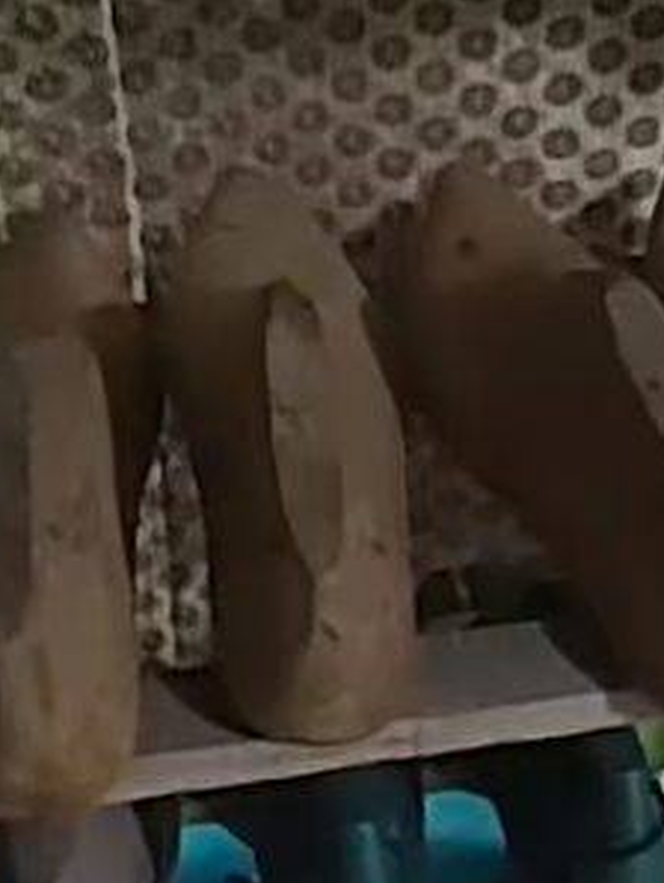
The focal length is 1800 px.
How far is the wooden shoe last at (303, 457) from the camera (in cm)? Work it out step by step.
Edge pixels: (245, 171), (340, 742)
Physical size: about 17.2 cm
Size in pixels = sqrt((340 - 245)^2 + (742 - 171)^2) = 579 px
Distance = focal length * physical size / size in pixels = 1800 * 17.2 / 579 = 53.5 cm
